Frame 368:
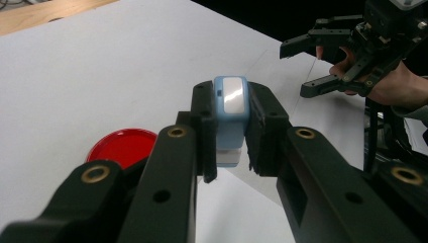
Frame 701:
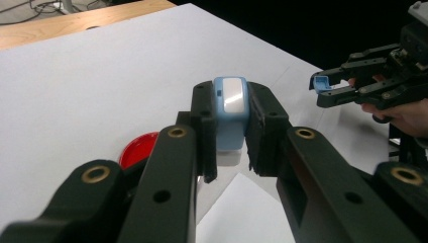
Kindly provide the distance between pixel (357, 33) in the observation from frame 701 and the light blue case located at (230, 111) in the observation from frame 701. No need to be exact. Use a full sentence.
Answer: Between pixel (357, 33) in the observation from frame 701 and the light blue case located at (230, 111) in the observation from frame 701, the distance is 68 centimeters.
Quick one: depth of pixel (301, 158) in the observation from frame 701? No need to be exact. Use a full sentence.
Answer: The depth of pixel (301, 158) in the observation from frame 701 is 7 centimeters.
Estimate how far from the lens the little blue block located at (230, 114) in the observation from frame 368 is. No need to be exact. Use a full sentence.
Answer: The camera's distance to the little blue block located at (230, 114) in the observation from frame 368 comes out to 10 centimeters.
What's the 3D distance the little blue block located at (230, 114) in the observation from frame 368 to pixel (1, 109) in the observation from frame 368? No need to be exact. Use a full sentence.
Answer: Taking depth into account, the little blue block located at (230, 114) in the observation from frame 368 and pixel (1, 109) in the observation from frame 368 are 26 centimeters apart.
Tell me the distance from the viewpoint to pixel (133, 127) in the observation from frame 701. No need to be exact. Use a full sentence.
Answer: The depth of pixel (133, 127) in the observation from frame 701 is 25 centimeters.
